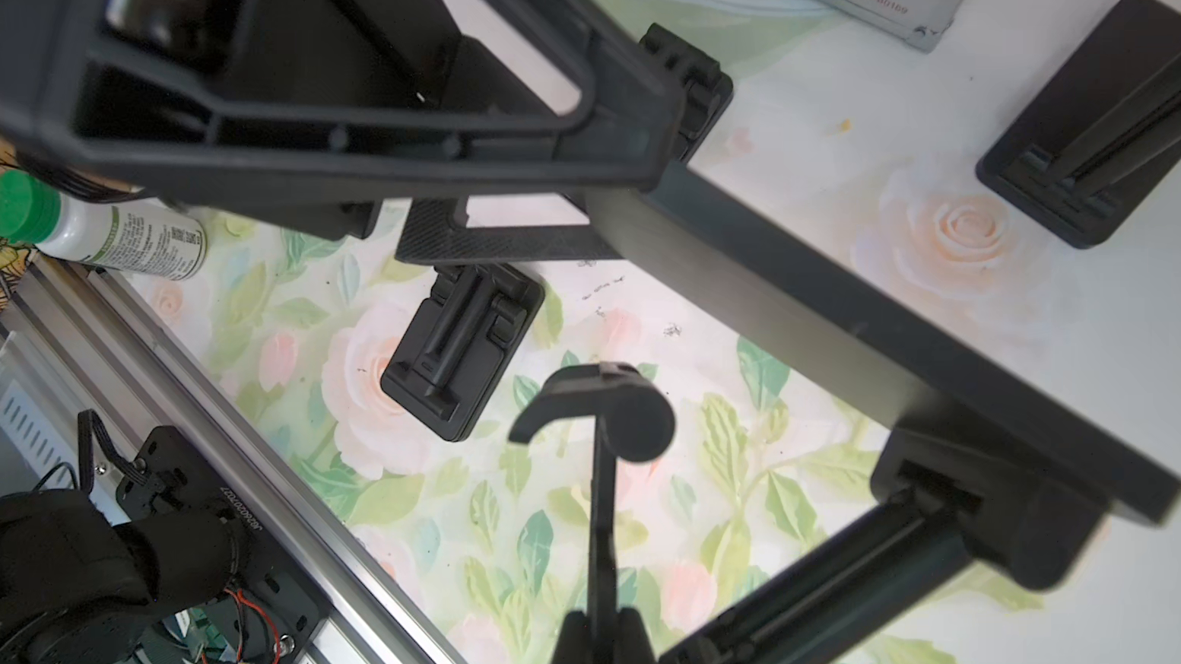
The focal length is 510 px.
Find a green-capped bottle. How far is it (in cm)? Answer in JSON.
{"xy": [112, 230], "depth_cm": 34.3}
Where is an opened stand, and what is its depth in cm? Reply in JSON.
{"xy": [1115, 120], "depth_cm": 22.3}
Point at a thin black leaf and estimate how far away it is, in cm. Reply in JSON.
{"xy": [606, 414], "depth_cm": 9.0}
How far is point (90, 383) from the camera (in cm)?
42.0
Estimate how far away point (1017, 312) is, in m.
0.276
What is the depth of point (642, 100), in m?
0.073
